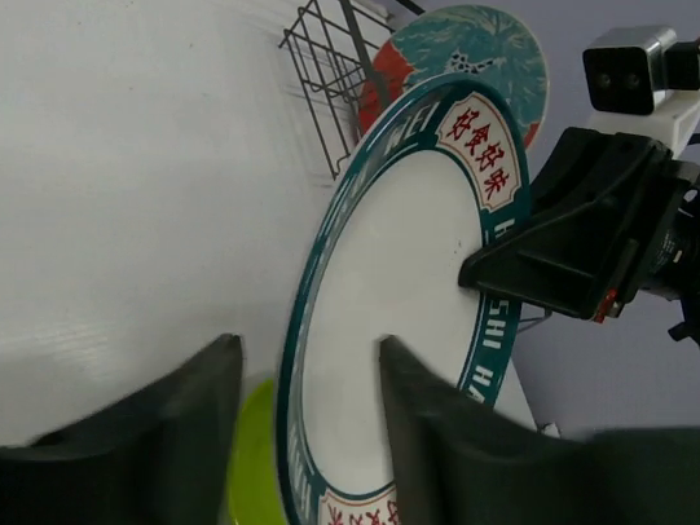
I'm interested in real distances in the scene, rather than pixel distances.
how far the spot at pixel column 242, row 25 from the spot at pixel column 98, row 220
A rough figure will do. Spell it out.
thirty centimetres

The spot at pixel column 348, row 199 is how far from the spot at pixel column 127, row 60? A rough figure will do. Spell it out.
thirty-three centimetres

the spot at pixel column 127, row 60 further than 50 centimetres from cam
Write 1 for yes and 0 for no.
0

